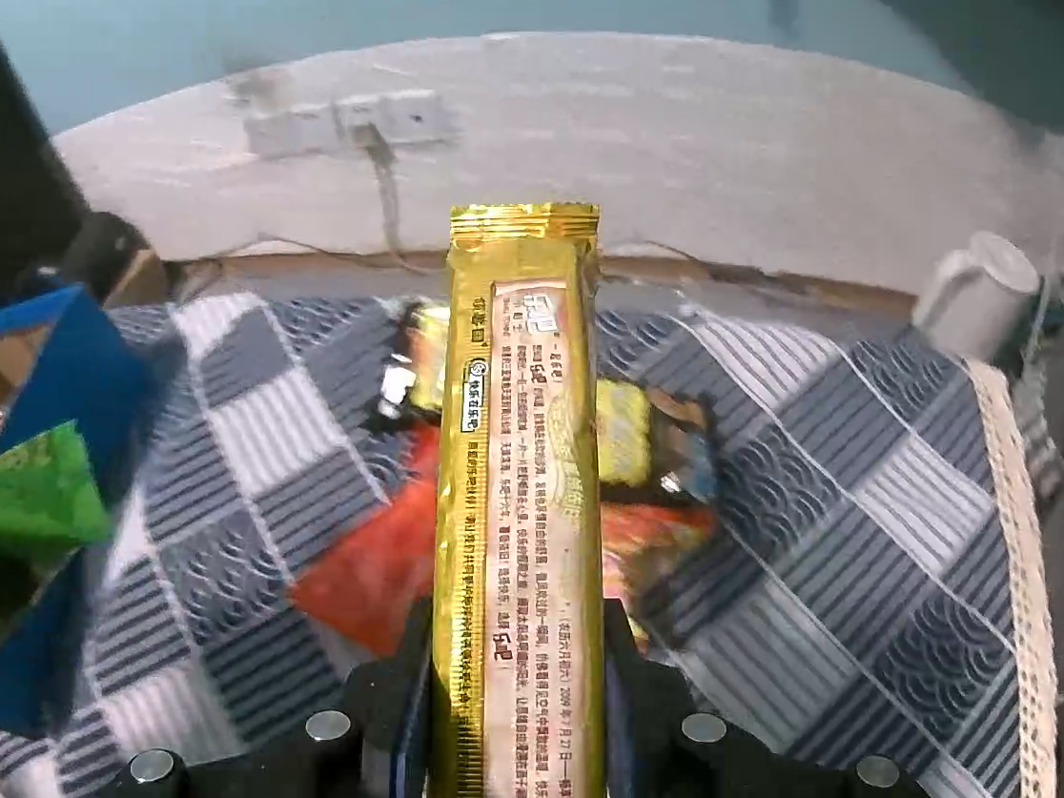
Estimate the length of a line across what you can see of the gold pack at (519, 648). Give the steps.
Real span: about 2.8 cm
Edge pixels: (433, 648), (603, 648)
Apparent span = 603 - 433 = 170 px
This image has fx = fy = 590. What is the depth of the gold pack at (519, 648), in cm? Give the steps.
Distance from the camera = focal length * real span / apparent span = 590 * 2.8 / 170 = 9.7 cm
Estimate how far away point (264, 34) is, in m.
0.614
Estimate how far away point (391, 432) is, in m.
0.362
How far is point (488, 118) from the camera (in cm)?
71.9
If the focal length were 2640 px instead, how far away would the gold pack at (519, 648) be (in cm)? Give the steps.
Distance from the camera = focal length * real span / apparent span = 2640 * 2.8 / 170 = 43.5 cm
